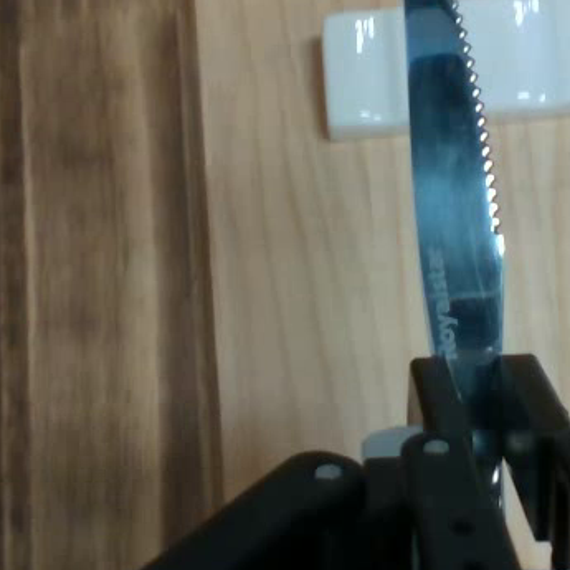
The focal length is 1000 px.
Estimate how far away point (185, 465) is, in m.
0.267
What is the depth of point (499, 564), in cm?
11.1
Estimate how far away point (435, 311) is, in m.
0.196
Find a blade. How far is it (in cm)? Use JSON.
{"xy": [455, 189], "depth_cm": 19.3}
